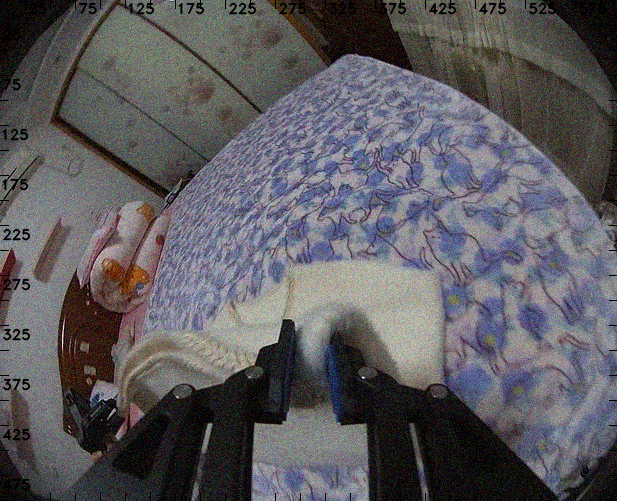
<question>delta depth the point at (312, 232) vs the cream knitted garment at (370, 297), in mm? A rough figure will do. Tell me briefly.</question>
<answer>Roughly 130 millimetres.</answer>
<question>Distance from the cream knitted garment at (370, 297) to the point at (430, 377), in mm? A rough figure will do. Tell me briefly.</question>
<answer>Best guess: 144 millimetres.</answer>
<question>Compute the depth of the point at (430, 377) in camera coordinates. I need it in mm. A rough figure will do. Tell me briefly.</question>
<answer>234 millimetres from the camera.</answer>
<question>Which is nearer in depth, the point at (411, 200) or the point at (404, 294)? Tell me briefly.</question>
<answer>Closer: the point at (404, 294)</answer>
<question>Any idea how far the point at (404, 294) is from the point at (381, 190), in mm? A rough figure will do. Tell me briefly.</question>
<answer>roughly 205 millimetres</answer>
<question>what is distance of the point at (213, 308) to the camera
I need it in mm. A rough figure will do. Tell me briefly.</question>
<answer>I'd say 596 millimetres.</answer>
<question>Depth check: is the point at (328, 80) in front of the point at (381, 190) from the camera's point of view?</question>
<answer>no</answer>
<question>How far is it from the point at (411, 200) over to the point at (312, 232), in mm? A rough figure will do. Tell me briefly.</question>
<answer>200 millimetres or so.</answer>
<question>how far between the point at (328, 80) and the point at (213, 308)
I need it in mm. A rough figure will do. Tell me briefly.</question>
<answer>Estimated: 1034 millimetres.</answer>
